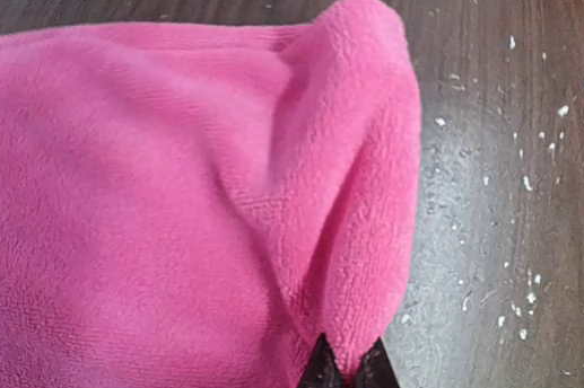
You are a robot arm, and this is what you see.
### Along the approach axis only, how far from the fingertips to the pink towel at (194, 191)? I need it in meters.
0.028 m.

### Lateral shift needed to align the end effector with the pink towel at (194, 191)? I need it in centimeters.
4.5 cm to the left.

